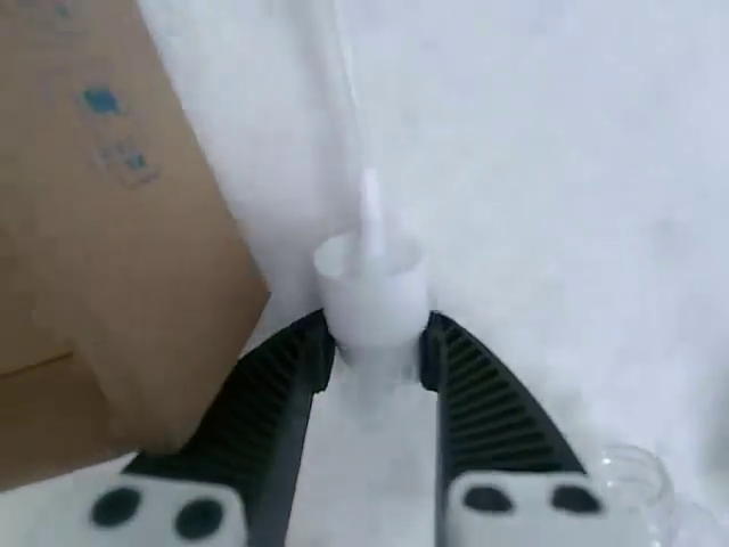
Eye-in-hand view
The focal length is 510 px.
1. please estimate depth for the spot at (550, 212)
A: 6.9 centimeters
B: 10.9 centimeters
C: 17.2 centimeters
B
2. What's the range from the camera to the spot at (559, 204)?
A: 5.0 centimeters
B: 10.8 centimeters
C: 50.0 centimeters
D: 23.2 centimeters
B
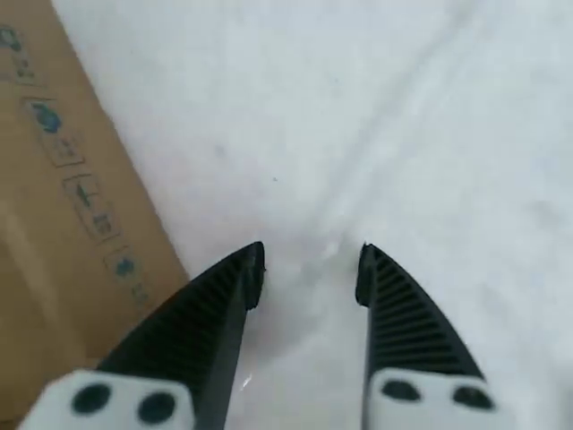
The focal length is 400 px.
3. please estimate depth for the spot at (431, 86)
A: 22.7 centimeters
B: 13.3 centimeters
B
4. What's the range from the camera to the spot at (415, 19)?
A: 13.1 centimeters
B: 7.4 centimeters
A
